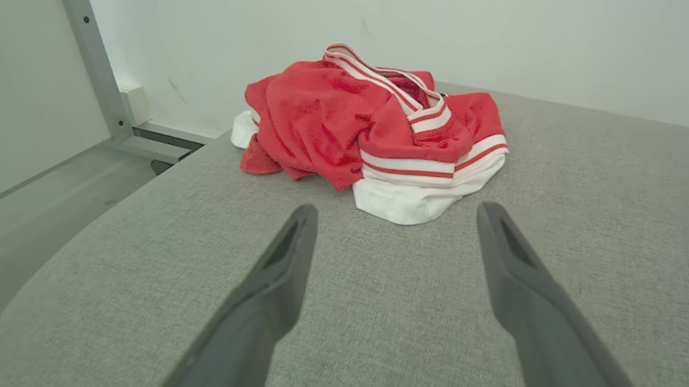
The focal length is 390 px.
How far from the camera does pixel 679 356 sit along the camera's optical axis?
0.178 metres

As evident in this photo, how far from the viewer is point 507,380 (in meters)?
0.182

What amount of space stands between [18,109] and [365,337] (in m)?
0.864

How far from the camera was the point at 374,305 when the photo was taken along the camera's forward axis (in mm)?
221

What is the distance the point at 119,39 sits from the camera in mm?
929

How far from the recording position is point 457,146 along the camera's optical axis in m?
0.266

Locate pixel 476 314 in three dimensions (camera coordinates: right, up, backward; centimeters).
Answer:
(7.4, -6.8, -20.9)

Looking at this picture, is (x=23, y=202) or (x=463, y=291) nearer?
(x=463, y=291)

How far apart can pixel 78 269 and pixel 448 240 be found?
24.3 centimetres

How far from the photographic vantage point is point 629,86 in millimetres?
563

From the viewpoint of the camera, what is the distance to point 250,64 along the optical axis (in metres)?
0.826

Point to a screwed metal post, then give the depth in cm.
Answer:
(91, 50), 83.7 cm

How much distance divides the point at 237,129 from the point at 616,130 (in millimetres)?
376

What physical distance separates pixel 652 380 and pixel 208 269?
0.256 metres

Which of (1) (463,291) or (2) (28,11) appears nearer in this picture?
(1) (463,291)

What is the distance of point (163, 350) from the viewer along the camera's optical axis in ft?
0.711

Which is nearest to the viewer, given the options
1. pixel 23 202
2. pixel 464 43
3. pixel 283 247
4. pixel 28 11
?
pixel 283 247

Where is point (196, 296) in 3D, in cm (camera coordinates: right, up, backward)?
(-8.6, -6.1, -23.9)
